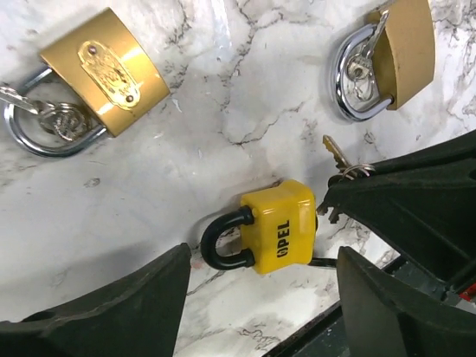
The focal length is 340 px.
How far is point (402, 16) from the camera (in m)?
0.216
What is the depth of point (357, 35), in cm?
20.6
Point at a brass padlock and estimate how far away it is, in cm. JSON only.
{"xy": [99, 60], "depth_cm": 12.3}
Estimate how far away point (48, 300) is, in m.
0.143
